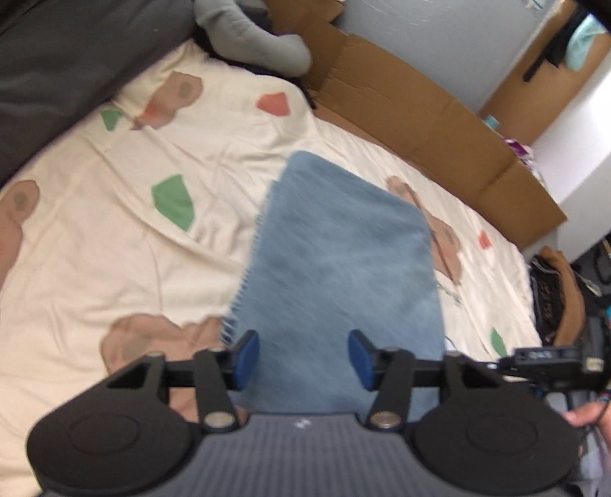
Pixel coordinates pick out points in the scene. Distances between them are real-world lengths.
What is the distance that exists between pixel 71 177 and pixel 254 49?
15.78 inches

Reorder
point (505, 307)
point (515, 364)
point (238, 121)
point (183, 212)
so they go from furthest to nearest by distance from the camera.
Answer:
point (505, 307), point (238, 121), point (183, 212), point (515, 364)

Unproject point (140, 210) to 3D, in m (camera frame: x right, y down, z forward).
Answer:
(-0.187, -0.066, 0.277)

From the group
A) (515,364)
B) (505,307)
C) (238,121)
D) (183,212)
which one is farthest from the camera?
(505,307)

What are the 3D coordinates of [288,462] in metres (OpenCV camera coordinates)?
(-0.003, 0.038, 0.045)

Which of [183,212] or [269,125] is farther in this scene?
[269,125]

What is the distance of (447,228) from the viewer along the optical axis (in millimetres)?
531

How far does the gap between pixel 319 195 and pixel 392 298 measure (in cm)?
14.2

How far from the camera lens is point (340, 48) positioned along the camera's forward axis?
0.538 meters

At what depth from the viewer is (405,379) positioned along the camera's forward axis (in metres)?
0.076

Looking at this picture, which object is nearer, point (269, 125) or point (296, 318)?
point (296, 318)

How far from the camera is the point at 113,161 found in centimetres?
29.5

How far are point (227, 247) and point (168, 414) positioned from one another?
0.859ft

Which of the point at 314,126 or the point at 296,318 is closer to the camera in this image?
the point at 296,318

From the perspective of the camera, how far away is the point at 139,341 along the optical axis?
0.716 feet

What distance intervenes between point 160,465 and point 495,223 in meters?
0.838

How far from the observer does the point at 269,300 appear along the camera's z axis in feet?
0.708

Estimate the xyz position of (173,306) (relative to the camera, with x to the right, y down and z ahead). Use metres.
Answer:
(-0.127, 0.037, 0.250)

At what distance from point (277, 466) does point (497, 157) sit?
0.762 metres

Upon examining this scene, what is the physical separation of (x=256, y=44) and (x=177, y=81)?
169 millimetres

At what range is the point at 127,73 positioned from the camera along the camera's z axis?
0.323 m

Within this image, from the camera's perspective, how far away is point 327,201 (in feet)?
0.994

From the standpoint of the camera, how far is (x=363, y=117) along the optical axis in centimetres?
65.6
